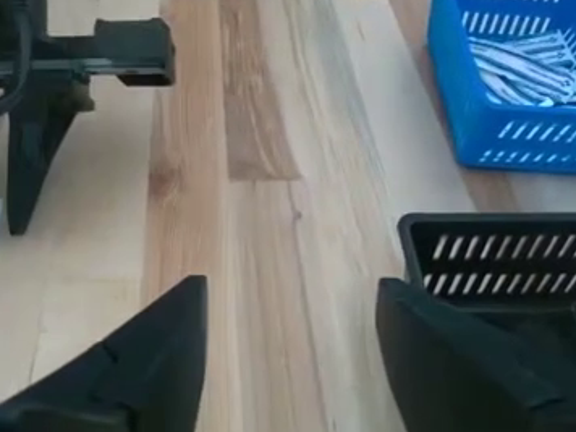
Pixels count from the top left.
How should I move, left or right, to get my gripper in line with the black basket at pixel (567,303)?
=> Right.
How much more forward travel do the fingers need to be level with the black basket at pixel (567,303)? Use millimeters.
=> Roughly 116 mm.
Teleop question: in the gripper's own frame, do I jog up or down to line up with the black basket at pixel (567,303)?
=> Down.
